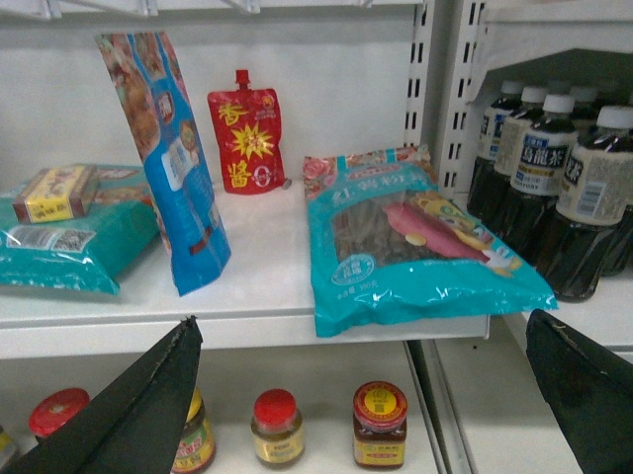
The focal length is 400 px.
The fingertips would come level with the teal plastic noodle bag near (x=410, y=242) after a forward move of 25.6 cm.
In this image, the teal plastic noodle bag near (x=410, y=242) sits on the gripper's right.
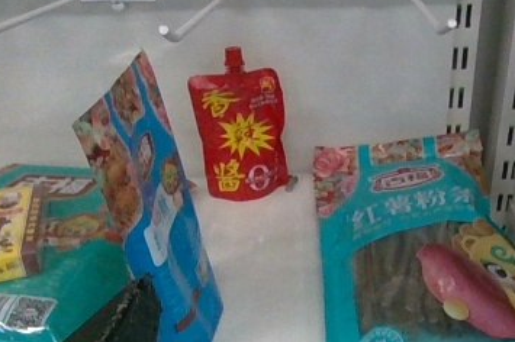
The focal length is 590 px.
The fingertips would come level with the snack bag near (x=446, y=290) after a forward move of 28.0 cm.
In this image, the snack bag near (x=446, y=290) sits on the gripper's right.
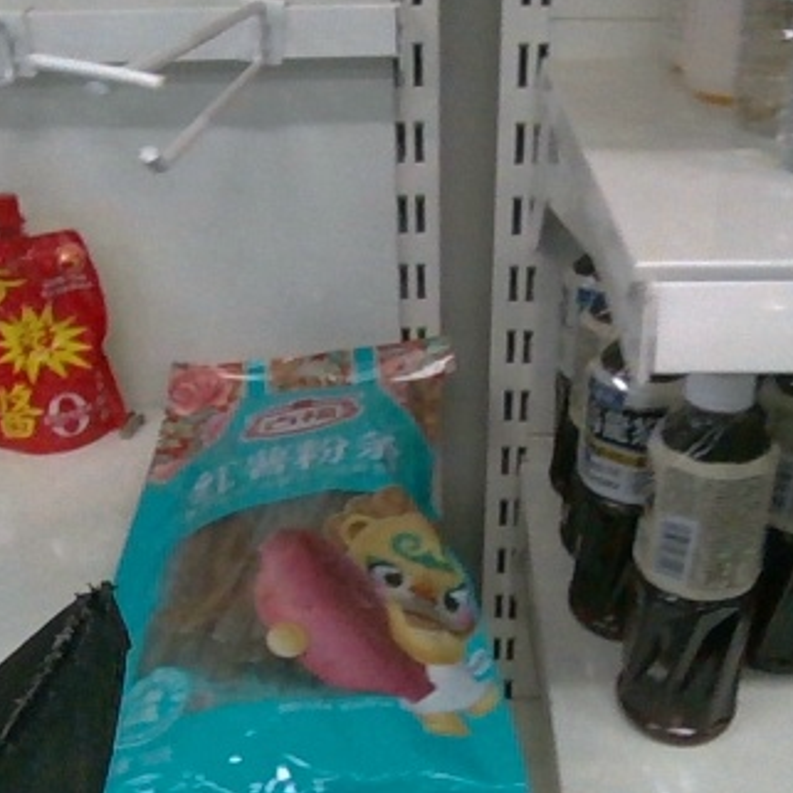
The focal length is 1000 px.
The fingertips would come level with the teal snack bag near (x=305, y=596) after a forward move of 29.2 cm.
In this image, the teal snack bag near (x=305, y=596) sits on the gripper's left.
